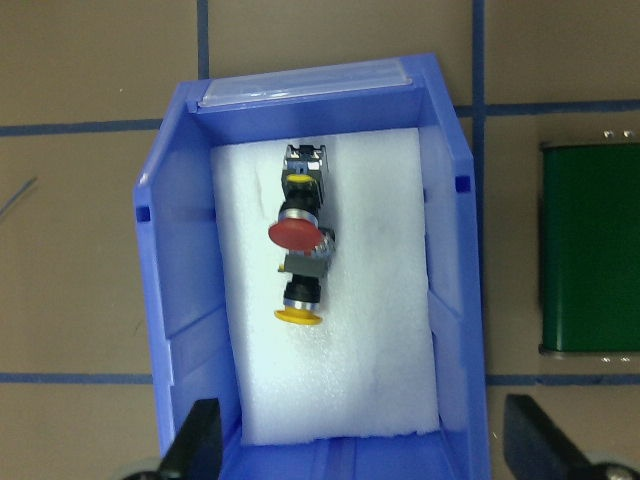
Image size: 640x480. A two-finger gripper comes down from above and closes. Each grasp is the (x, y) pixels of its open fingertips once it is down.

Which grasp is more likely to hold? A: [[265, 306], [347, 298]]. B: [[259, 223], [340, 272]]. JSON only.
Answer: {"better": "B", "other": "off_balance"}

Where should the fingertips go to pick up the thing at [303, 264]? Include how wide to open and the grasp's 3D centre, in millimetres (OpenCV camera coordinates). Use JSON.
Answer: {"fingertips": [[260, 240], [345, 238]], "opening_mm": 76, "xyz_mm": [-18, -2, 414]}

